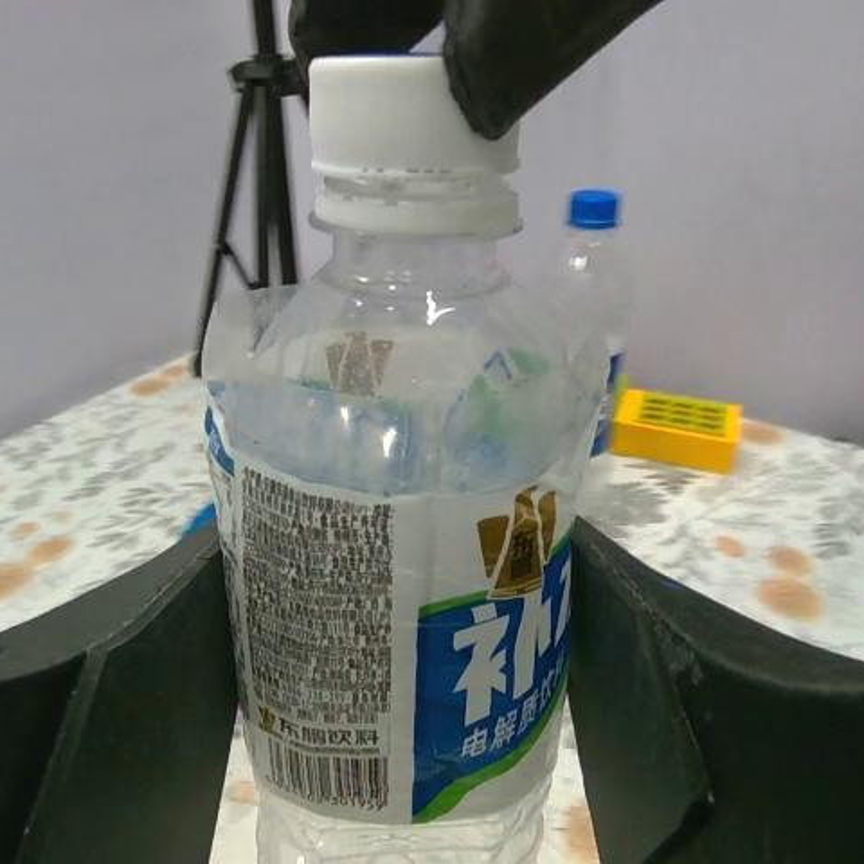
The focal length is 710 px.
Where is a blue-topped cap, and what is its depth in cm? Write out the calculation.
Location: (596, 207)
Edge pixels: (569, 209), (620, 209)
Size in the image = 620 - 569 = 51 px
Real size ~ 3.0 cm
Distance = focal length * real size / size in the image = 710 * 3.0 / 51 = 41.8 cm
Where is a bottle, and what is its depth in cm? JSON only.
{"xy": [400, 418], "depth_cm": 9.1}
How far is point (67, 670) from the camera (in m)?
0.068
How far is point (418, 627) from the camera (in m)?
0.098
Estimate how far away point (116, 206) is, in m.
0.705
